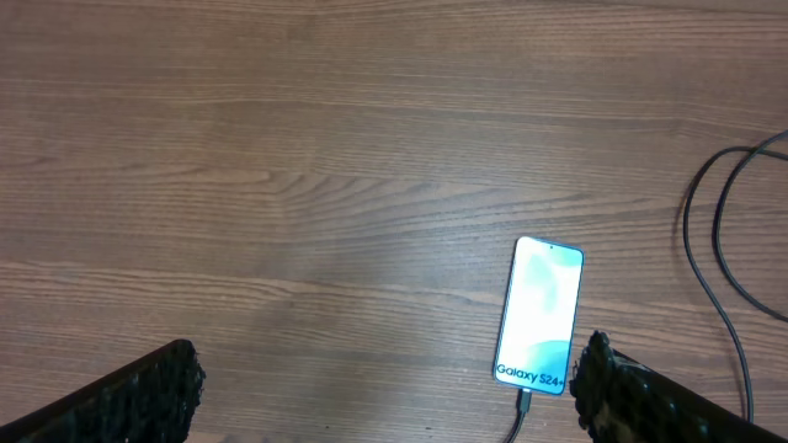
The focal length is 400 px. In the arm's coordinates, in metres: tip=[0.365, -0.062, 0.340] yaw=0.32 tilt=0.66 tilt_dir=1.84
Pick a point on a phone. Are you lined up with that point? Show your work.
Phone: pixel (537, 324)
Where the gripper would land if lowered vertically: (382, 318)
Error right in the picture ~ 0.167 m
Error up in the picture ~ -0.005 m
Picture right, in the arm's axes = (cos(yaw), sin(yaw)) = (cos(0.32), sin(0.32)) = (0.949, 0.315)
Picture up, in the arm's axes = (-sin(yaw), cos(yaw)) = (-0.315, 0.949)
Move = error right * picture right + error up * picture up = 0.167 * (0.949, 0.315) + (-0.005) * (-0.315, 0.949) = (0.160, 0.048) m
Target = tip + move = (0.365, -0.062) + (0.160, 0.048) = (0.525, -0.014) m
Distance to move = sqrt(0.160**2 + 0.048**2) = 0.167 m
Lined up (within 0.02 m)? 0.167 >= 0.02, so no
